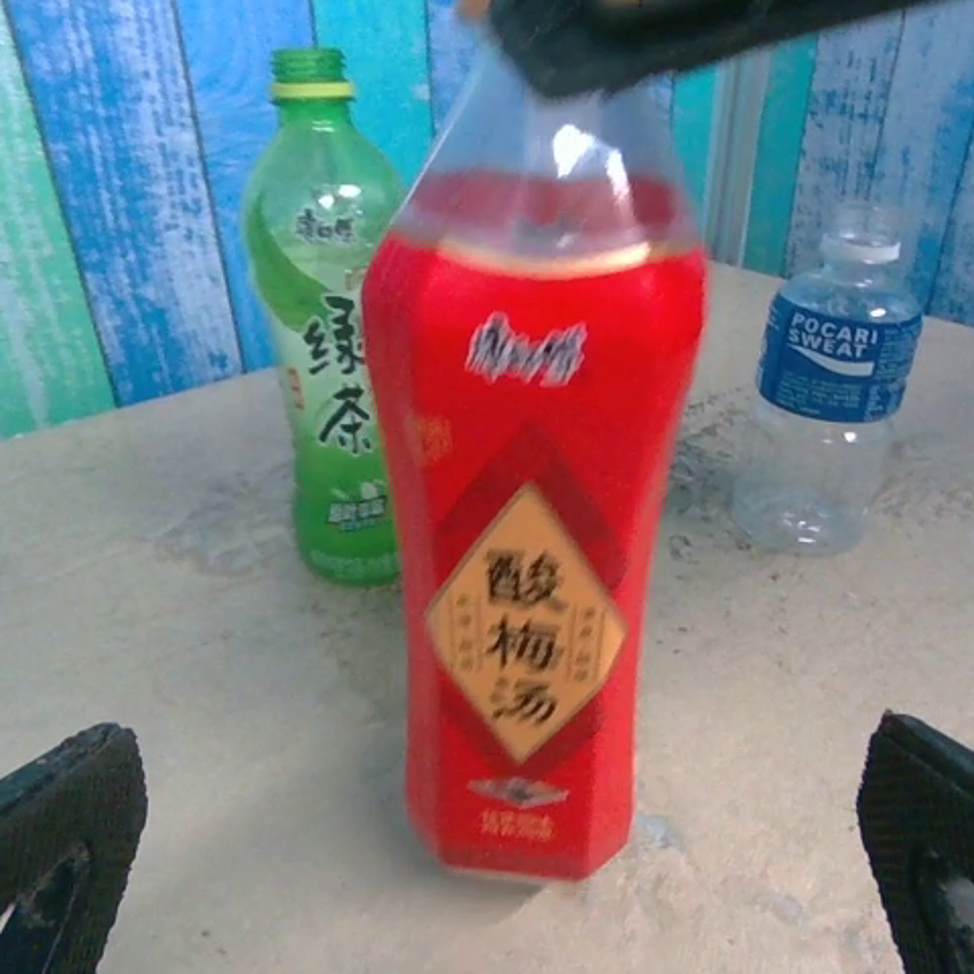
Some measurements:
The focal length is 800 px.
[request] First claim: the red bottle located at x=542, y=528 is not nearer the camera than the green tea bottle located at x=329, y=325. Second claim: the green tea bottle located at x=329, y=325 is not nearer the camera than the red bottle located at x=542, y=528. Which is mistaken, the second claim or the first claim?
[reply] the first claim
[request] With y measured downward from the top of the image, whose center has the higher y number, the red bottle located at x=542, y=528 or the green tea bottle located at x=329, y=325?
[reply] the red bottle
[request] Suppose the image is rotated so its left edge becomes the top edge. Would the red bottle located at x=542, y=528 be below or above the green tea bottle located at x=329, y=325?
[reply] below
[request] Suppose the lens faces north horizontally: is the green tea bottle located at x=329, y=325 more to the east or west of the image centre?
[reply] west
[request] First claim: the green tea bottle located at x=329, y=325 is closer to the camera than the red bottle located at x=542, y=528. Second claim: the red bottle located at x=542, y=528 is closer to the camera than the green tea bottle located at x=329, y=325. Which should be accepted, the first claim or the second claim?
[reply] the second claim
